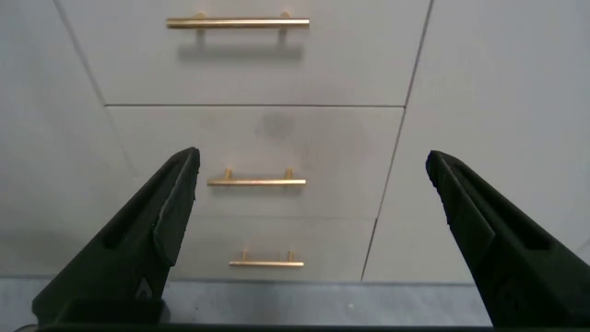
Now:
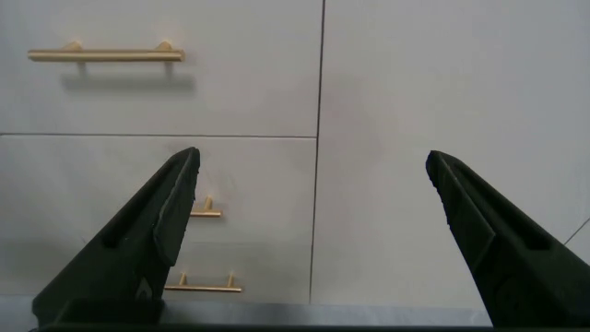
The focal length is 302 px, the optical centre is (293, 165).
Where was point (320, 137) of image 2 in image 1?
[408, 107]
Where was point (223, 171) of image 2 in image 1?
[310, 141]
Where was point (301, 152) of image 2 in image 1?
[388, 120]
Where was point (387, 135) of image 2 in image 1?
[468, 101]
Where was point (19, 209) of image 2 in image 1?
[99, 186]
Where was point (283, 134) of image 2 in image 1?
[375, 101]
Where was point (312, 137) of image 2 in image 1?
[400, 107]
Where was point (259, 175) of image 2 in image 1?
[343, 144]
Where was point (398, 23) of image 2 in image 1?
out of view
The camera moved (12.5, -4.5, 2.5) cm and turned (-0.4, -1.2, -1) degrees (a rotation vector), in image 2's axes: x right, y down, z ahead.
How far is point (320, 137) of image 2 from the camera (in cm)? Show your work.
In image 1: (408, 107)
Lens distortion: small
Without the rotation = (408, 107) rotated by (0.4, 1.2, 1) degrees = (416, 106)
Shift in x = 416 − 320 = 96 px
Pixels from centre = 416 − 293 = 123 px
Depth = (focal length × move right − pixels from centre × move ahead) / shift = (302 × 12.5 − 123 × 2.5) / 96 = (3775 − 307.5) / 96 = 3467.5 / 96 = 36.1 cm
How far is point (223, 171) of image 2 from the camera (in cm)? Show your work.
In image 1: (310, 141)
Lens distortion: small
Without the rotation = (310, 141) rotated by (0.4, 1.2, 1) degrees = (317, 139)
Shift in x = 317 − 223 = 94 px
Pixels from centre = 317 − 293 = 24 px
Depth = (focal length × move right − pixels from centre × move ahead) / shift = (302 × 12.5 − 24 × 2.5) / 94 = (3775 − 60) / 94 = 3715 / 94 = 39.5 cm
